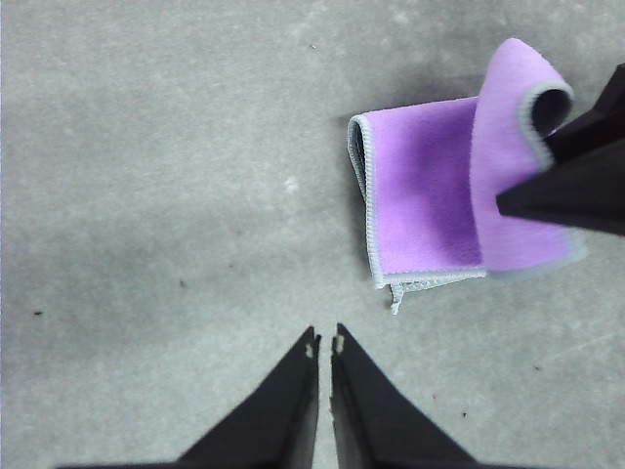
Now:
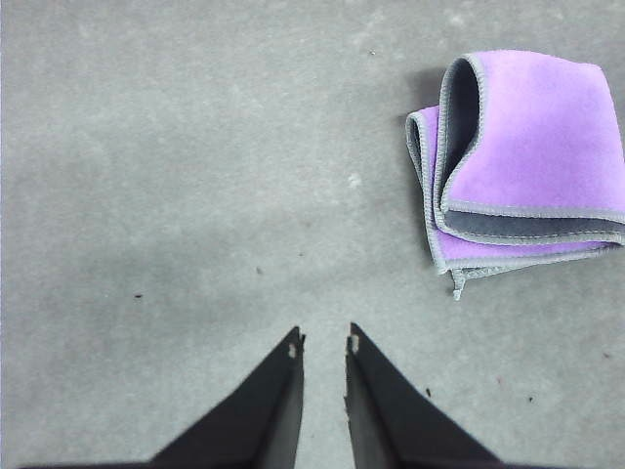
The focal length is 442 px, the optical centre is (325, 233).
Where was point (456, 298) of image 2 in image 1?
[394, 312]
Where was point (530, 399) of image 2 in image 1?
[464, 414]
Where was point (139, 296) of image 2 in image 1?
[38, 313]
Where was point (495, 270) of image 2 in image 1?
[434, 283]
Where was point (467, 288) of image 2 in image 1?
[405, 301]
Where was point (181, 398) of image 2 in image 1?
[88, 429]
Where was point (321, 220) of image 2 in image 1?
[254, 227]
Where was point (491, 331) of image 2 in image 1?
[428, 346]
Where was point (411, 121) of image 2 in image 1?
[354, 124]
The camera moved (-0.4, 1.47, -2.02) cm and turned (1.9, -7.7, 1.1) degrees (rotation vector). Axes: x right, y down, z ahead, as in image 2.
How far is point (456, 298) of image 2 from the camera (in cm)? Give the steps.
Same point in image 1: (394, 312)
Lens distortion: small
Without the rotation = (394, 312) rotated by (-1.9, 7.7, -1.1) degrees = (459, 328)
Shift in y = 328 - 298 = 30 px
Pixels from centre = 328 - 233 = 95 px
Depth = (focal length * move down - pixels from centre * move ahead) / shift = (442 * 1.47 - 95 * (-2.02)) / 30 = (649.74 - (-191.9)) / 30 = 841.64 / 30 = 28.1 cm
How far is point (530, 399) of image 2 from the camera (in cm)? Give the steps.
Same point in image 1: (464, 414)
Lens distortion: small
Without the rotation = (464, 414) rotated by (-1.9, 7.7, -1.1) degrees = (539, 438)
Shift in y = 438 - 399 = 39 px
Pixels from centre = 438 - 233 = 205 px
Depth = (focal length * move down - pixels from centre * move ahead) / shift = (442 * 1.47 - 205 * (-2.02)) / 39 = (649.74 - (-414.1)) / 39 = 1063.84 / 39 = 27.3 cm
